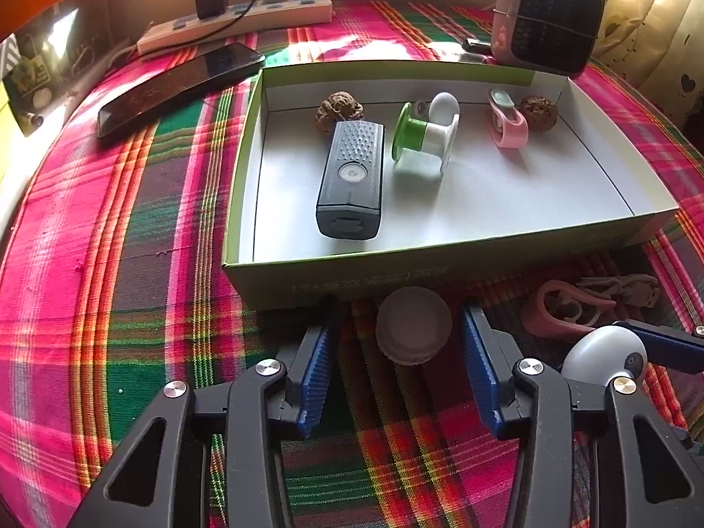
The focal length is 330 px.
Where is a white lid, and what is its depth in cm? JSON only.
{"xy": [413, 319], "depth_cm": 11.2}
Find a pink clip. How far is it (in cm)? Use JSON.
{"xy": [536, 319], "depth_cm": 12.2}
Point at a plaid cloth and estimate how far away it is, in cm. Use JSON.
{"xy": [416, 454], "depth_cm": 9.7}
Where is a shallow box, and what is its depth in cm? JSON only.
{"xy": [577, 190], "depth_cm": 19.1}
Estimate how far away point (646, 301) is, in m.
0.139
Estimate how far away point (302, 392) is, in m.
0.072
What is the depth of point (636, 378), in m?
0.095
